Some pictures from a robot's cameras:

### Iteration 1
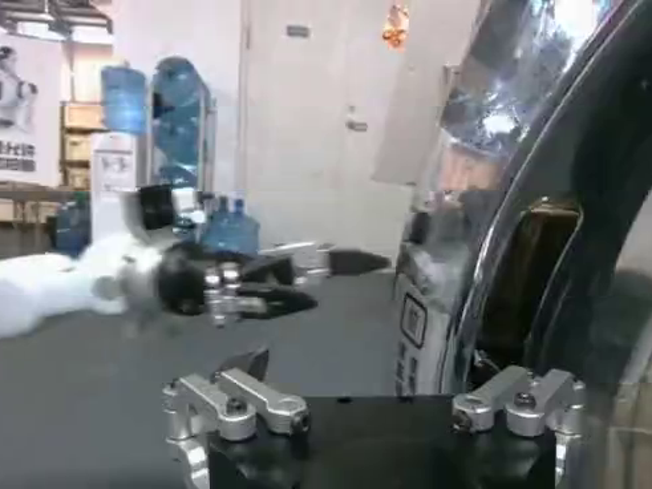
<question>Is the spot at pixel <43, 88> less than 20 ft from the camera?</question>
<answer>Yes.</answer>
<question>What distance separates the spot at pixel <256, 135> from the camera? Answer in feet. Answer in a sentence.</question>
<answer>The image puts the spot at pixel <256, 135> at a depth of 10.0 ft.</answer>
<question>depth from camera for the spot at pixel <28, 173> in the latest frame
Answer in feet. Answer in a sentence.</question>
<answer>Relative to the camera, the spot at pixel <28, 173> in the latest frame sits at a depth of 8.6 ft.</answer>
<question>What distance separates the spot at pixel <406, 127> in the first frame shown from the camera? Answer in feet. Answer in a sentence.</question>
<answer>The spot at pixel <406, 127> in the first frame shown appears at a camera distance of 4.3 ft.</answer>

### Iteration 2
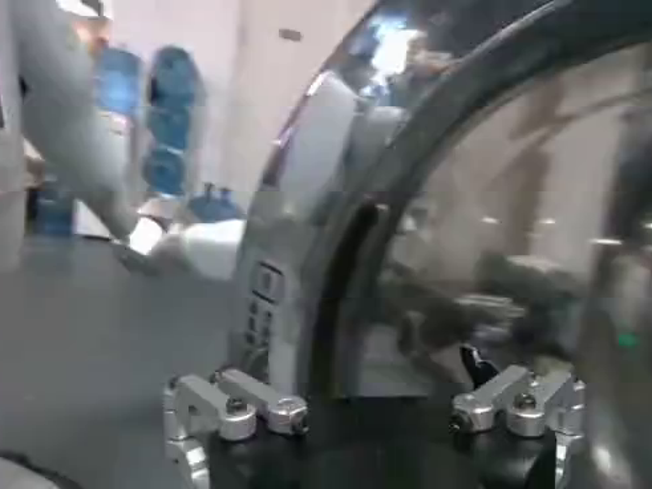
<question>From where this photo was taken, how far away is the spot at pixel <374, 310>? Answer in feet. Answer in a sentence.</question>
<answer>The camera's distance to the spot at pixel <374, 310> comes out to 0.7 ft.</answer>
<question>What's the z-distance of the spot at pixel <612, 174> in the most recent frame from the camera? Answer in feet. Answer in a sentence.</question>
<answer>The camera depth at the spot at pixel <612, 174> in the most recent frame is 0.6 ft.</answer>
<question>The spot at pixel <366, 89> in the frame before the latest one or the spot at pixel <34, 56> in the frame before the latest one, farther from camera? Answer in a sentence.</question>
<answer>Of the spot at pixel <366, 89> in the frame before the latest one and the spot at pixel <34, 56> in the frame before the latest one, the more remote from the camera is the spot at pixel <366, 89> in the frame before the latest one.</answer>
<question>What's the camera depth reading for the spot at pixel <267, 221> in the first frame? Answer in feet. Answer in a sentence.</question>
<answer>The spot at pixel <267, 221> in the first frame is at a depth of 10.3 ft.</answer>
